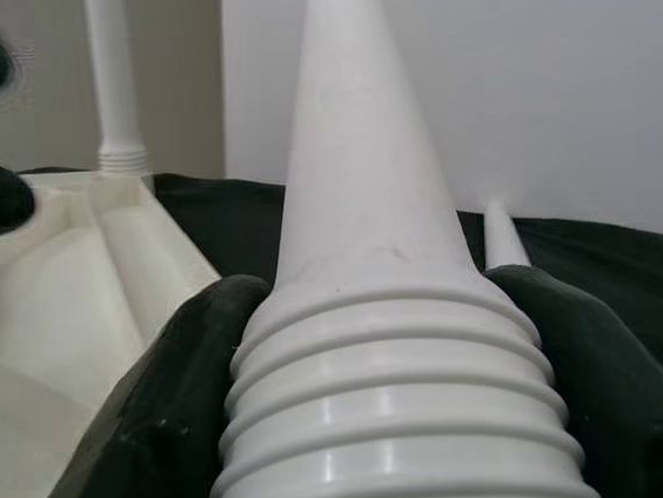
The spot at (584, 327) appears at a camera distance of 2.6 inches.
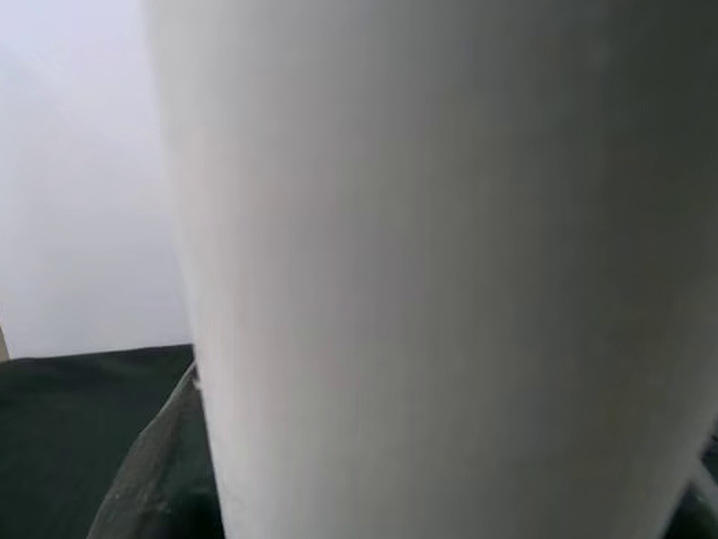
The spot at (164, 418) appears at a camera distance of 2.7 inches.
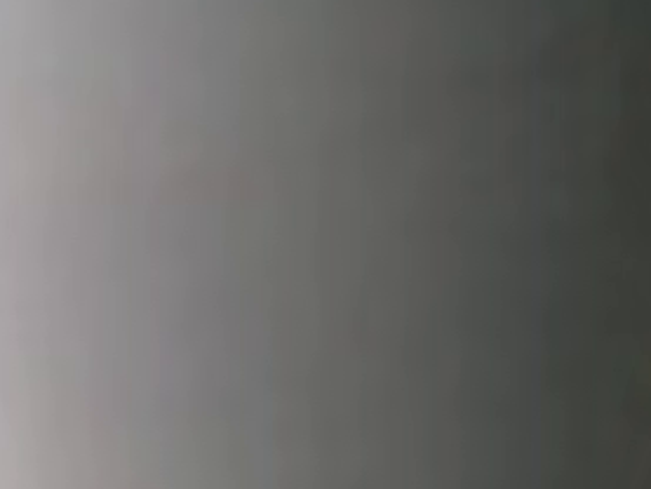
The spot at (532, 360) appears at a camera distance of 1.9 inches.
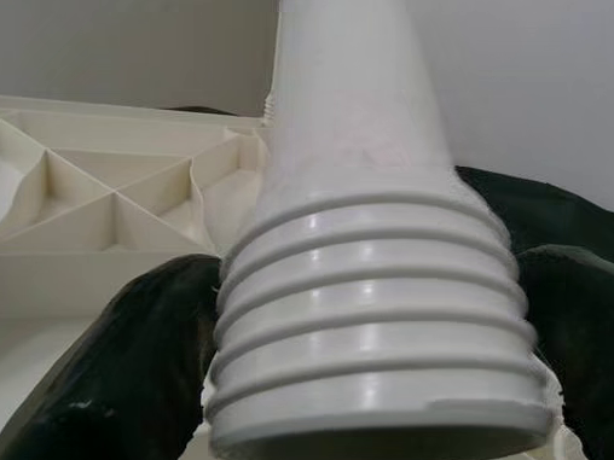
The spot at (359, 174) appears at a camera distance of 2.9 inches.
